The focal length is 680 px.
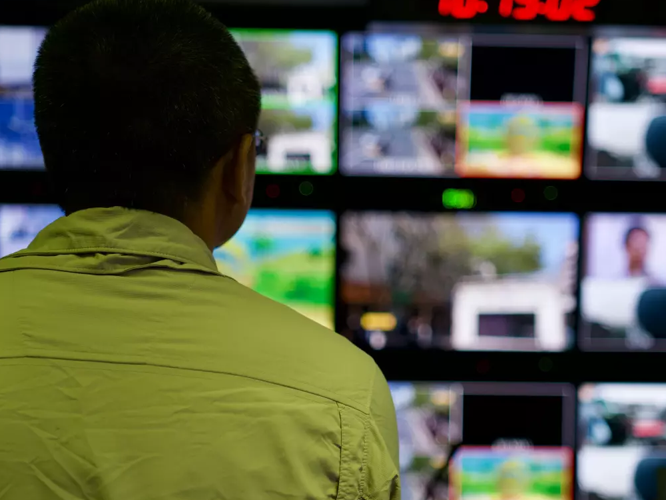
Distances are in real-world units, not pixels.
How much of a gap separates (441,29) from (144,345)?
1.40 m

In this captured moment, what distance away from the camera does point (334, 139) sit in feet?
6.09

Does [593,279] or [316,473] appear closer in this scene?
[316,473]

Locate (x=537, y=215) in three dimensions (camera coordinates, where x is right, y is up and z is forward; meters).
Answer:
(0.57, 0.09, 1.89)

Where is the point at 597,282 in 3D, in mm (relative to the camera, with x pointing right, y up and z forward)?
(741, -91, 1905)

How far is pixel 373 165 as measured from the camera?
187 cm

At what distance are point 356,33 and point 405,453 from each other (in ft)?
3.85

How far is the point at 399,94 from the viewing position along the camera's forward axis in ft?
6.13

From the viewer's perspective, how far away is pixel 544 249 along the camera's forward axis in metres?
1.90

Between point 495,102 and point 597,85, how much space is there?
0.28 m

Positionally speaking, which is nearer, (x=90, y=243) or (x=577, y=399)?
(x=90, y=243)

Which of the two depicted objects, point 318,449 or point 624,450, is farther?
point 624,450

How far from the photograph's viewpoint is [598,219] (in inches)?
74.4

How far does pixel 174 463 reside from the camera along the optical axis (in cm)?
62

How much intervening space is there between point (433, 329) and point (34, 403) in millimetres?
1421

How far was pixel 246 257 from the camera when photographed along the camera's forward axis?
6.26 ft

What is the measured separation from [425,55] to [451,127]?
21 cm

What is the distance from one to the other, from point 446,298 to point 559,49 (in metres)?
0.74

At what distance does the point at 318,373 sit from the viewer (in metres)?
0.70

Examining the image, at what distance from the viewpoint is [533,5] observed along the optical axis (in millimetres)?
1704

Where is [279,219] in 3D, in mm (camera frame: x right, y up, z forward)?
(-149, 84, 1886)
